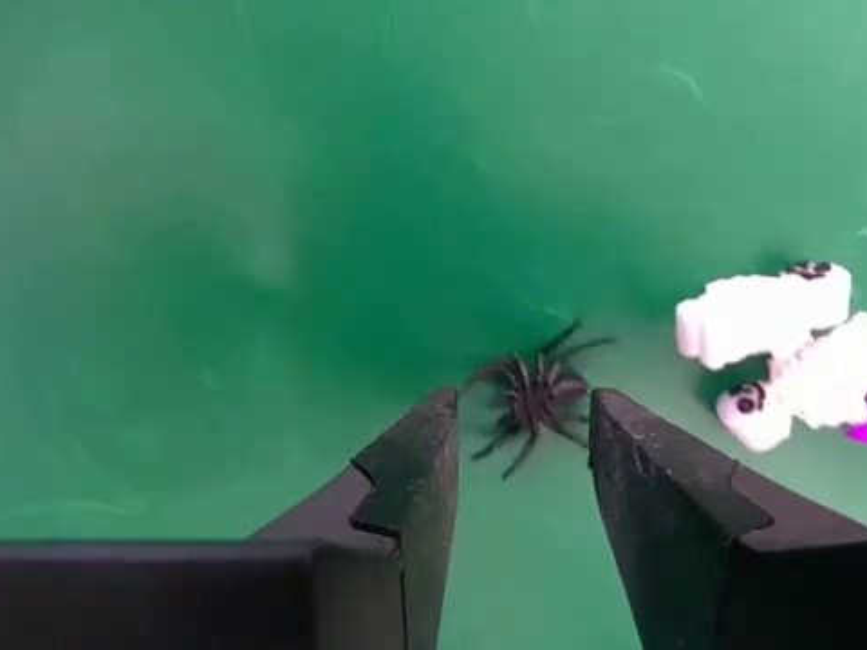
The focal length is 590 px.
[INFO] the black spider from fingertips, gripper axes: left by 0.001 metres, up by 0.000 metres, forward by 0.012 metres
